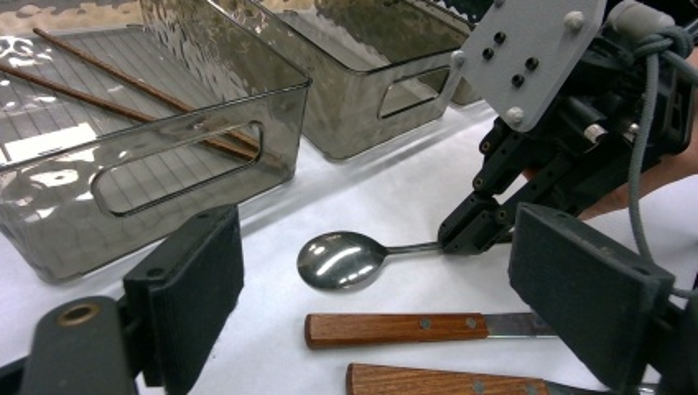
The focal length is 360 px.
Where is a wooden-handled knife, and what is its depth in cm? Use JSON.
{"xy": [333, 329], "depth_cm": 17.3}
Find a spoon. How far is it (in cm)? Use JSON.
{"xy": [343, 255], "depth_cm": 21.3}
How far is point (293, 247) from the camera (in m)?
0.21
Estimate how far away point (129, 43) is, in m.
0.33
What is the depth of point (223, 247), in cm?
8.5
